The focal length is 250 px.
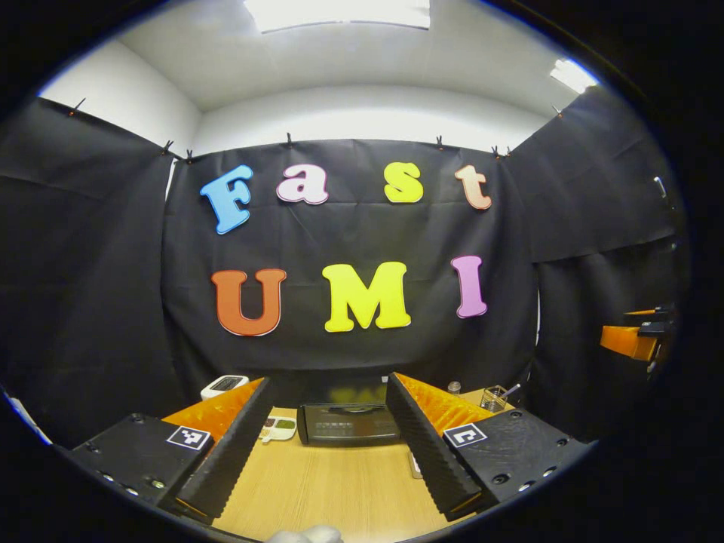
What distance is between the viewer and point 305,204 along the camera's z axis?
0.931 meters

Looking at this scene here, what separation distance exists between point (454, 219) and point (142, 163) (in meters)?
1.391

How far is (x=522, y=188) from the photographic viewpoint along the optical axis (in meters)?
0.931

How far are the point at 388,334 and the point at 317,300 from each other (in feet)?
1.008

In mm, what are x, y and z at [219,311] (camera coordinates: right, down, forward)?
(-538, 172, 792)

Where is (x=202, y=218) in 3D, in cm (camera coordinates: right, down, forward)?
(-66.7, -26.5, 83.6)

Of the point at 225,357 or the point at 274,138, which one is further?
the point at 274,138

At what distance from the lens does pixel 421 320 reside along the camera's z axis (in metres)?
0.913

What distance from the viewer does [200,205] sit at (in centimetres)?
84.7

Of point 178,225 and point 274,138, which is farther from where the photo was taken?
point 274,138

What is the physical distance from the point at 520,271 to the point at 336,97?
159.7 cm

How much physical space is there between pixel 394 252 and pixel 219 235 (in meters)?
0.714

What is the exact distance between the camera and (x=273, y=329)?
2.705 ft

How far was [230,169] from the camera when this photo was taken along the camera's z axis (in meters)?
0.901

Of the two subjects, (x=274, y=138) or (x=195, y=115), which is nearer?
(x=274, y=138)

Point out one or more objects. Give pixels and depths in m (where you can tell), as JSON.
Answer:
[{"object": "palette", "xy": [278, 427], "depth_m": 0.577}, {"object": "wire holder", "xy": [493, 397]}, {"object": "electric oven", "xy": [348, 422], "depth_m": 0.495}, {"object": "desk", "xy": [333, 483]}]

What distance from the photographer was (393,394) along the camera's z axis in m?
0.131

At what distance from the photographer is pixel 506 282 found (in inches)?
37.74
